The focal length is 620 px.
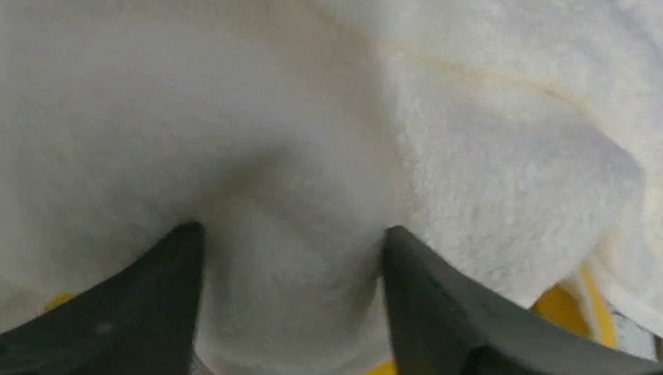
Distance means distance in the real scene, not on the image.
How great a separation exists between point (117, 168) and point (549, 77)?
11.0 cm

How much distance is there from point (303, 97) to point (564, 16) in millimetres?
79

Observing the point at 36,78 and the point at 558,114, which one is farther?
the point at 558,114

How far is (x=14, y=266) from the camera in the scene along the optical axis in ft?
0.397

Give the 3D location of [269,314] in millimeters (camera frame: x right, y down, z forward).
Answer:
(-14, 28, 134)

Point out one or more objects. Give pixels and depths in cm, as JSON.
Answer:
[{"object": "cream towel", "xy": [41, 71], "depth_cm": 11.4}]

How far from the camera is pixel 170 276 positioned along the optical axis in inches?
4.31

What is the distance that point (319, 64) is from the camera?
137 mm

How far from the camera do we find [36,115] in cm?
11.3

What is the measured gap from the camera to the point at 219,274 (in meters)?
0.135

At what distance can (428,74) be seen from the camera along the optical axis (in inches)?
5.83

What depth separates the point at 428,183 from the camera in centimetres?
14.4

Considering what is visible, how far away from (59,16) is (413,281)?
0.085 metres

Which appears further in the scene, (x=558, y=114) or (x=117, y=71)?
(x=558, y=114)

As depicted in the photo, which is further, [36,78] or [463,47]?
[463,47]

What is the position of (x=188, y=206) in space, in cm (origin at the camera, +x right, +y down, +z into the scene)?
(-3.0, 0.4, 12.6)

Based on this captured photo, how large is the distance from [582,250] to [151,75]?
10.9 centimetres

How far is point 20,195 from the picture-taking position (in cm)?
11.5
